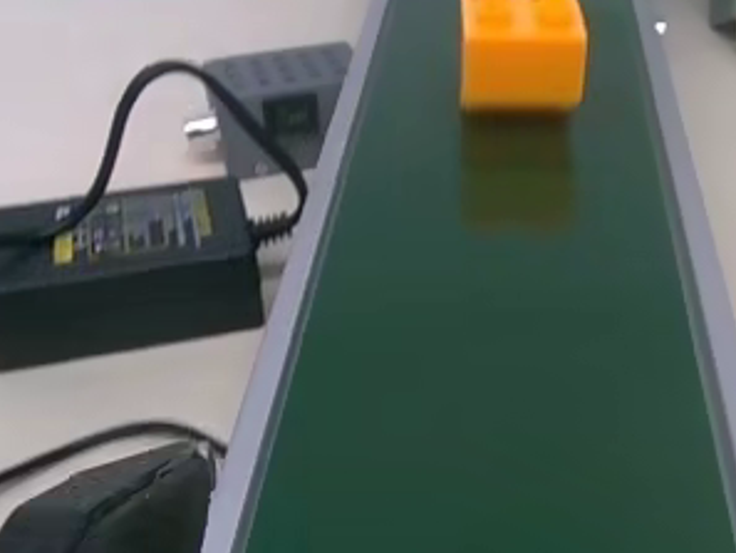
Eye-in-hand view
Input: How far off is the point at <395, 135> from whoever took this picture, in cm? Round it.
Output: Approx. 28 cm
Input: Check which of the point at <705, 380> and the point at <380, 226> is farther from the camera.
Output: The point at <380, 226>
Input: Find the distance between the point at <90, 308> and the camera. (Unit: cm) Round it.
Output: Approx. 33 cm
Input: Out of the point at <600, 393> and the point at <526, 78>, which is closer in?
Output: The point at <600, 393>
